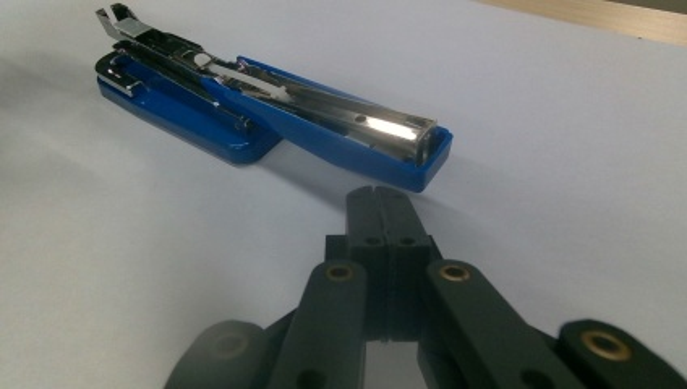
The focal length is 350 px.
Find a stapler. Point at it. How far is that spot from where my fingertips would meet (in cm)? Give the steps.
Where the fingertips would meet: at (370, 214), depth: about 11.2 cm
Stapler: at (235, 106), depth: about 15.8 cm
Ahead = object depth - fingertip depth = 15.8 - 11.2 = 4.6 cm
Right of the fingertips: about -5.7 cm
Down from the fingertips: about -4.6 cm
Total distance = sqrt(ahead^2 + right^2 + down^2) = sqrt(4.6^2 + (-5.7)^2 + (-4.6)^2) = 8.6 cm
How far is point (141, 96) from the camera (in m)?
0.193
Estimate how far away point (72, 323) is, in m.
0.126
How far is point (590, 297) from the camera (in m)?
0.118
